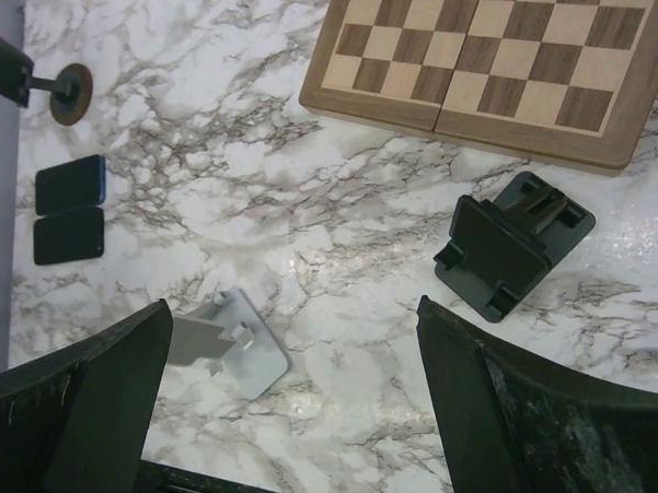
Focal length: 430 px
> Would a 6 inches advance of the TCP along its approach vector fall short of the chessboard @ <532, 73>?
Yep.
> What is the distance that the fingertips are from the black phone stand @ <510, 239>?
0.164 metres.
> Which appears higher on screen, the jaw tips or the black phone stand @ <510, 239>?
The black phone stand @ <510, 239>.
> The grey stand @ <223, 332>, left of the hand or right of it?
Left.
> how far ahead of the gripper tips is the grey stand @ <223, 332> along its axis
0.130 metres.
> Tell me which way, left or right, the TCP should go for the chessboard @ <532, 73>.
Right.
